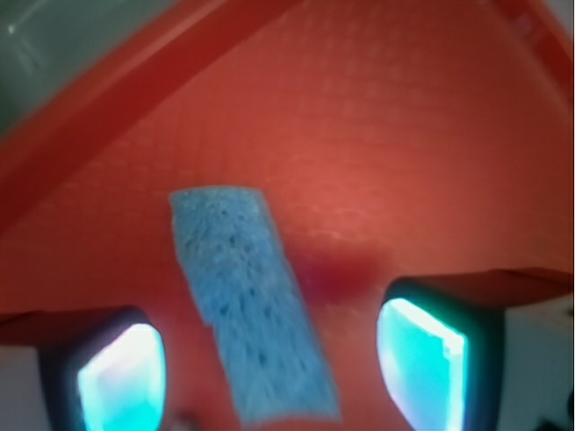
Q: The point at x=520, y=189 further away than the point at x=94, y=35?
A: No
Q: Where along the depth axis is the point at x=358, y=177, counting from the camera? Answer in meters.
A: 0.101 metres
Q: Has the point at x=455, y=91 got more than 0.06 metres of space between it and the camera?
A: Yes
